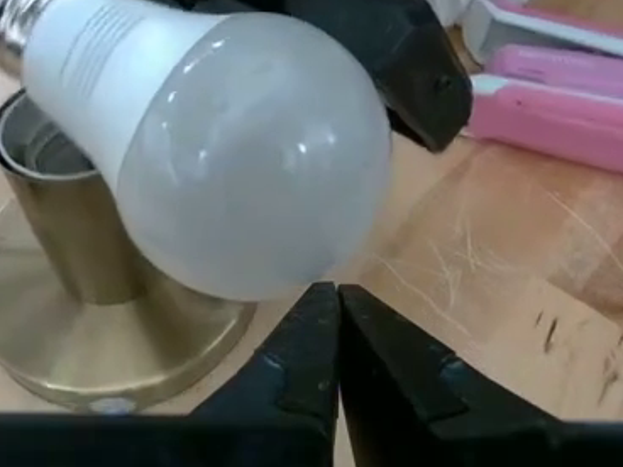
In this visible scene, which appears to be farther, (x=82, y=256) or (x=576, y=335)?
(x=576, y=335)

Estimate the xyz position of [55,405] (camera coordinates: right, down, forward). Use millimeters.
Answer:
(-82, 55, 170)

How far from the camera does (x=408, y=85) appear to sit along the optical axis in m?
0.126

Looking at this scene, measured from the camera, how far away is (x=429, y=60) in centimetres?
12.5

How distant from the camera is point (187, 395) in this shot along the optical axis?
0.578 ft

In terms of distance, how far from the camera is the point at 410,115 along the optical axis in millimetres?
133

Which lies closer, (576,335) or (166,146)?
(166,146)

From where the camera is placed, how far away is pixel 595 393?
192 millimetres

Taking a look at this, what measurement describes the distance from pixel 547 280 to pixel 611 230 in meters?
0.042

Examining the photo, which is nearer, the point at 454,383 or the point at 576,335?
the point at 454,383

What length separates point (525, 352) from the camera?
198 millimetres

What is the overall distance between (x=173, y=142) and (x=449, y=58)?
0.234 feet

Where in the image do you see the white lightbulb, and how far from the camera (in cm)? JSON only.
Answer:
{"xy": [214, 141], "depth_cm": 9.8}

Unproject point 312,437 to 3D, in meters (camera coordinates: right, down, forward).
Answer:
(0.000, 0.013, 0.035)

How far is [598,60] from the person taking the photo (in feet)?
0.817

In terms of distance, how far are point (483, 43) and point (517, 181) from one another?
77 mm

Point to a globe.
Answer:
(261, 158)

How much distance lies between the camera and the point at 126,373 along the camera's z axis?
0.171 meters
